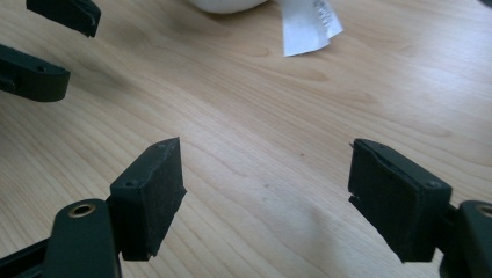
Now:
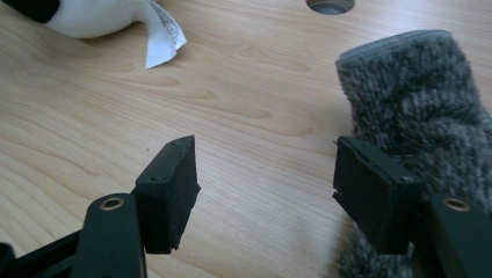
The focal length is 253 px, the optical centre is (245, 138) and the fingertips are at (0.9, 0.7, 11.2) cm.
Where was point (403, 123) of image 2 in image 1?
out of view
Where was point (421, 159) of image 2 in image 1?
out of view
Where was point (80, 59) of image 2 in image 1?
[207, 36]
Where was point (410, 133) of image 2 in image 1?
out of view
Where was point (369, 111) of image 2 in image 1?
out of view
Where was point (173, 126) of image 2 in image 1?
[329, 131]
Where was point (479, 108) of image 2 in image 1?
out of view
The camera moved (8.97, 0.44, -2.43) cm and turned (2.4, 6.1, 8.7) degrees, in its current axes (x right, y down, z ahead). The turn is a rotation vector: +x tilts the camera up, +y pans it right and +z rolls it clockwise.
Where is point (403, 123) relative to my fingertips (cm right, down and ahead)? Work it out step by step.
Match in image 1: out of view, so can't triangulate
Estimated depth ≈ 13.2 cm
Right of the camera = (x - centre x) · depth / focal length = (403 - 245) · 13.2 / 253 = 8.2 cm
Down from the camera = (y - centre y) · depth / focal length = (123 - 138) · 13.2 / 253 = -0.8 cm
Offset = (right, down, depth) - fingertips = (8.2, -0.8, 13.2) - (0.9, 0.7, 11.2) = (7.3, -1.5, 2.0) cm
Between the fingers? no
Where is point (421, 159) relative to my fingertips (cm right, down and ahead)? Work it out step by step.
Match in image 1: out of view, so can't triangulate
Estimated depth ≈ 12.7 cm
Right of the camera ≈ 9.0 cm
Down from the camera ≈ 1.0 cm
Offset = (right, down, depth) - fingertips = (9.0, 1.0, 12.7) - (0.9, 0.7, 11.2) = (8.1, 0.3, 1.5) cm
Between the fingers? no
